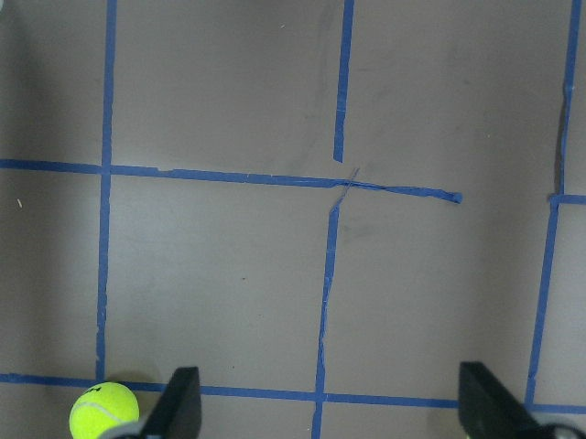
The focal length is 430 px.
[request] what depth is the spot at <152, 35> at
A rough figure will do. Say it as you would aloud.
[reply] Forty-three centimetres.
[request] Under 20 centimetres from the camera, the spot at <375, 157>? (Y/N)
[reply] N.
[request] I'd like the distance from the camera to the spot at <75, 22>. A rough figure will do. Say it as you would aloud.
[reply] Forty-three centimetres.
[request] What's the length of the vector from the spot at <96, 180> to the spot at <152, 35>? A rough figure will do. Say it as you would aloud.
[reply] Sixteen centimetres.
[request] Length of the straight line joining the spot at <348, 173> and the spot at <385, 372>? A rough figure will do. Say it as you would aloud.
[reply] Twenty-three centimetres.
[request] Let me know whether the spot at <348, 173> is farther from the camera than 66 centimetres. (Y/N)
[reply] N.
